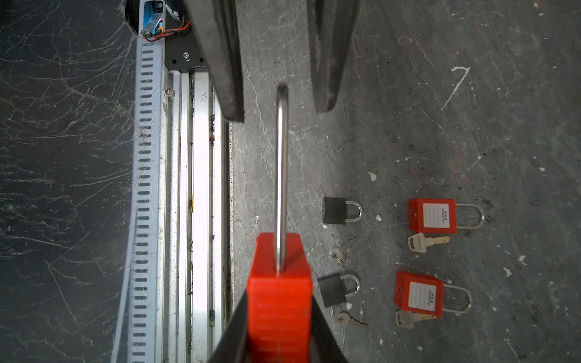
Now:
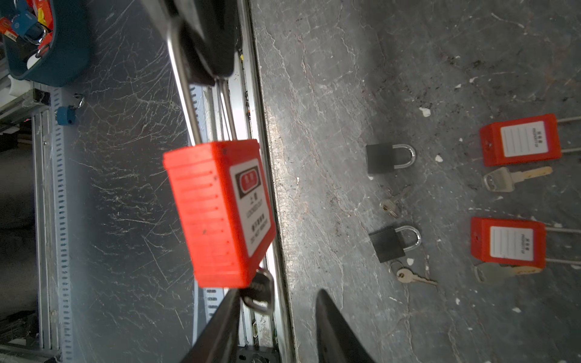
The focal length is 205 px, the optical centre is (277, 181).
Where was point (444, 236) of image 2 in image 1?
[376, 285]
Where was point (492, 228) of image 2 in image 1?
[411, 283]
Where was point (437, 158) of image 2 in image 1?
[377, 217]
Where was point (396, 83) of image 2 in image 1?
[353, 146]
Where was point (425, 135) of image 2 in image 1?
[370, 195]
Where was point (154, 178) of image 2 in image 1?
[77, 189]
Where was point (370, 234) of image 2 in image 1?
[319, 280]
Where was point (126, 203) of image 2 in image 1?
[26, 216]
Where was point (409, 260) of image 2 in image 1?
[348, 305]
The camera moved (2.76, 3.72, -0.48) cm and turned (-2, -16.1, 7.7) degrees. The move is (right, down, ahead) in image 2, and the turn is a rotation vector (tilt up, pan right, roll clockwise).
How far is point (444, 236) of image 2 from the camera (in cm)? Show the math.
Same point in image 1: (376, 285)
Lens distortion: small, but non-square pixels can throw off triangulation
Estimated depth ≈ 22.3 cm
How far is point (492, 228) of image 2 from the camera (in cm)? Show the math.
Same point in image 1: (411, 283)
Lens distortion: small, but non-square pixels can throw off triangulation
Estimated depth ≈ 19.5 cm
